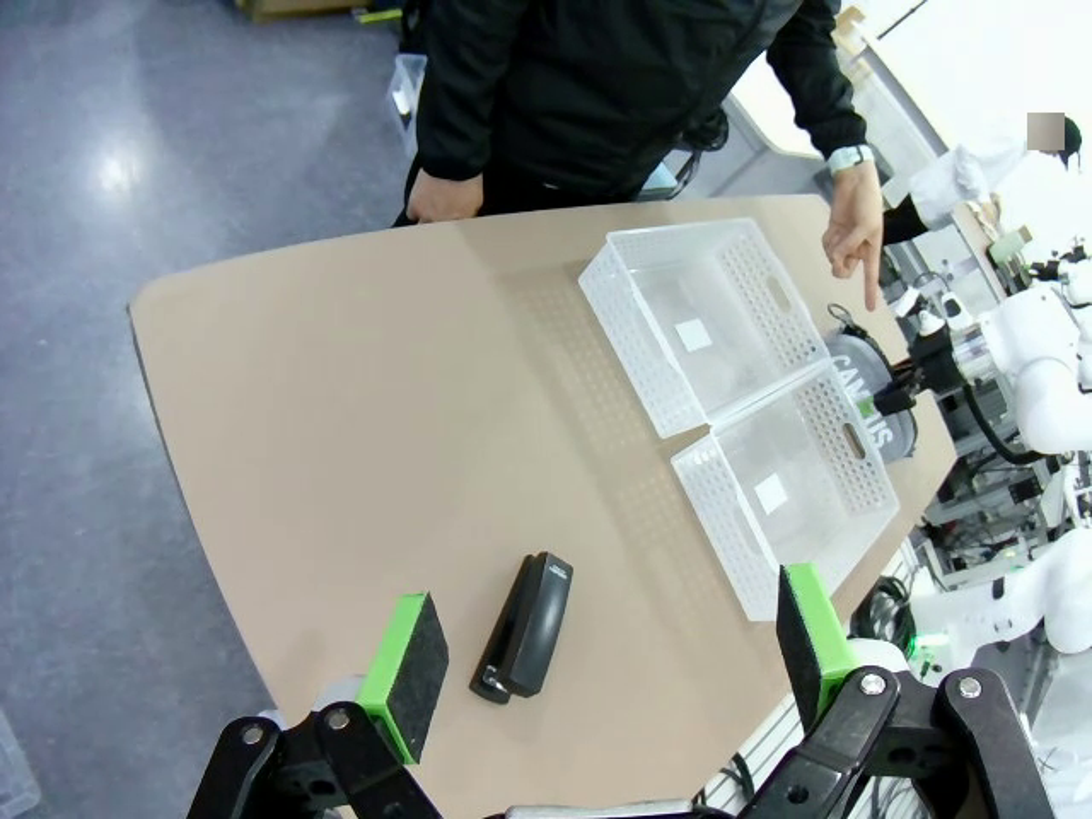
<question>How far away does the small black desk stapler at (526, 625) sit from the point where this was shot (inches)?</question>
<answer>Roughly 17 in.</answer>
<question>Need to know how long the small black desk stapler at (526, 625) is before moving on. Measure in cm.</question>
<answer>Approximately 12 cm.</answer>
